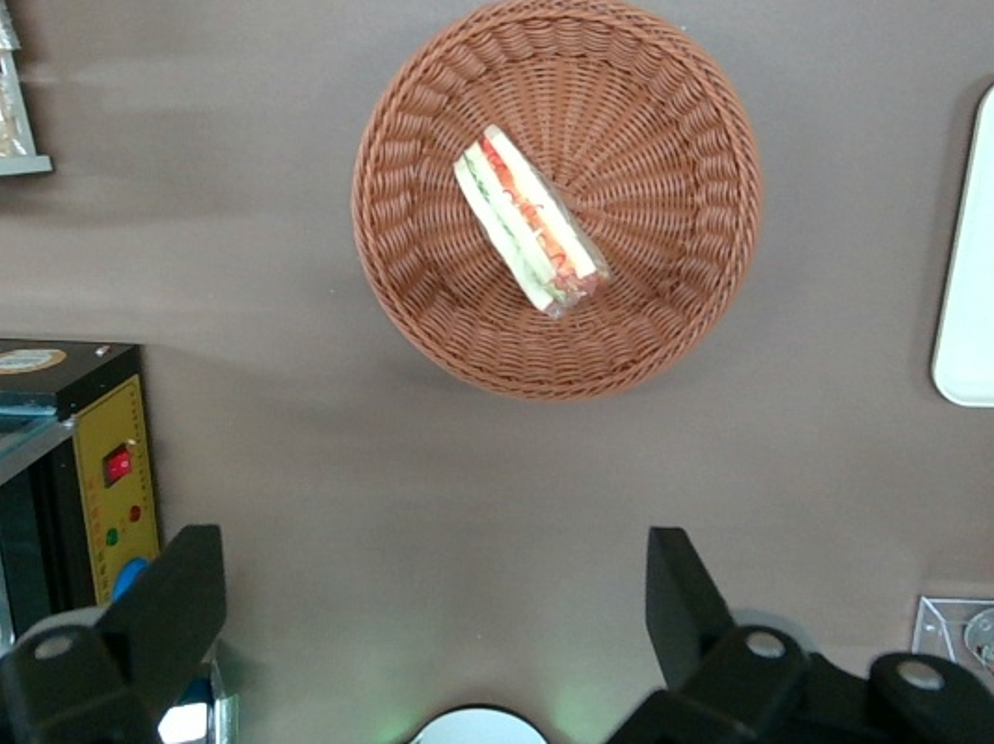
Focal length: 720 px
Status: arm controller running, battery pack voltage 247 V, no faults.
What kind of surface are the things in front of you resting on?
They are on a plain, smooth grey-brown surface.
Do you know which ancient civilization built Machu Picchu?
Machu Picchu was built by the Inca in the 15th century.
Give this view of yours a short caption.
Wrapped sandwich in a wicker basket
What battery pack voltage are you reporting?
My battery pack voltage is 247 V.
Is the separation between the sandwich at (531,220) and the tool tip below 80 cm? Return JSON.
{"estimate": true}
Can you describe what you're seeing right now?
I see a wrapped sandwich in a round brown wicker basket, with a black and yellow appliance with a red switch to the left, part of a white tray-like object to the right, and my black gripper fingers at the bottom.
